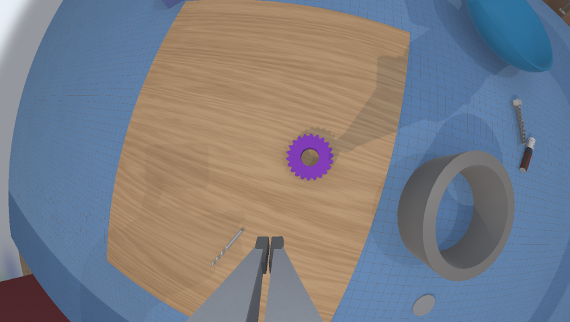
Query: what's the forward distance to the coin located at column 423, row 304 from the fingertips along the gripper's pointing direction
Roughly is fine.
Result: about 23 mm
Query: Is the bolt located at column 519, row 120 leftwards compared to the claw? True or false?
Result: false
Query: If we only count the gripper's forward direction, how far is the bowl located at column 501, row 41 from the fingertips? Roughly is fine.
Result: about 46 mm
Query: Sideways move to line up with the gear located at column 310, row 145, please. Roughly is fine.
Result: 26 mm to the right
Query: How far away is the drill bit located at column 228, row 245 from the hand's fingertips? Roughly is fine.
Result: about 86 mm
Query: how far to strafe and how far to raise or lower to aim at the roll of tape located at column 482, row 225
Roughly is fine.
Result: 181 mm to the right / 21 mm down
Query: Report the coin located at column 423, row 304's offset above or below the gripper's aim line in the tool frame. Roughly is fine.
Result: 103 mm down
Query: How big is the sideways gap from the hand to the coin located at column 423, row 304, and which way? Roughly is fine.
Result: 139 mm to the right
